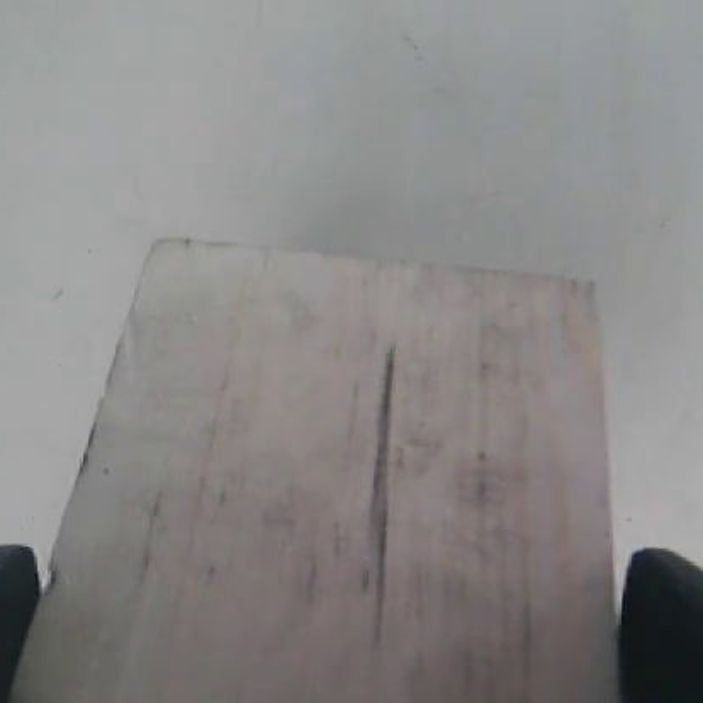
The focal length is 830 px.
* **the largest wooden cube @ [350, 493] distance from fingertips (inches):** 0.6
